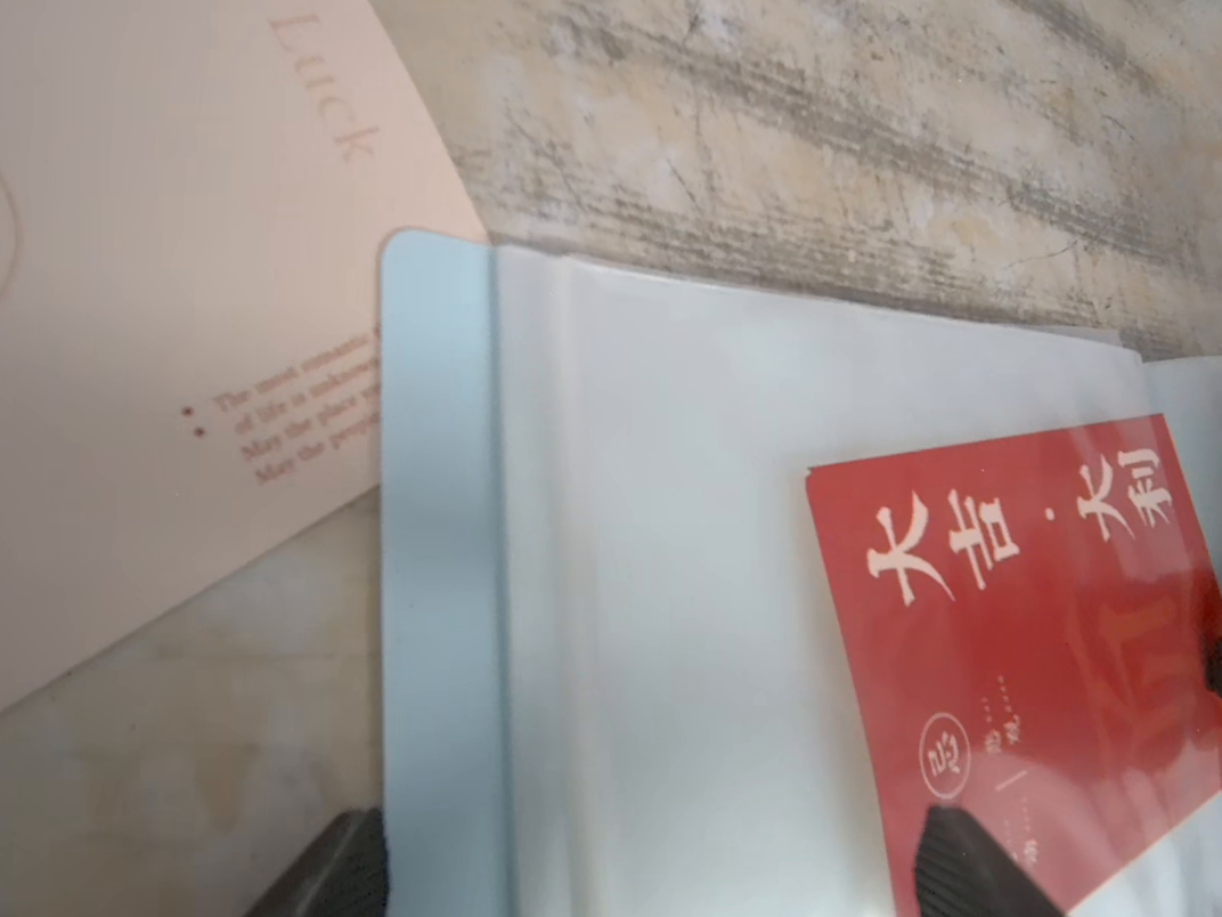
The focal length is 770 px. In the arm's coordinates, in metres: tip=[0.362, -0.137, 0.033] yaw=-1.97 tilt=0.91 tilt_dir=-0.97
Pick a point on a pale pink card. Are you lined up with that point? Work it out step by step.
Pale pink card: at (11, 148)
Spot straight below the gripper: (598, 834)
Offset right in the image ~ -0.077 m
Offset up in the image ~ 0.077 m
Image right, in the arm's axes = (cos(yaw), sin(yaw)) = (cos(-1.97), sin(-1.97)) = (-0.389, -0.921)
Image up, in the arm's axes = (-sin(yaw), cos(yaw)) = (0.921, -0.389)
Move = offset right * image right + offset up * image up = -0.077 * (-0.389, -0.921) + 0.077 * (0.921, -0.389) = (0.101, 0.041) m
New position = tip + move = (0.362, -0.137) + (0.101, 0.041) = (0.463, -0.096) m
Length of the move = sqrt(0.101**2 + 0.041**2) = 0.109 m
Lined up (within 0.02 m)? 0.109 >= 0.02, so no
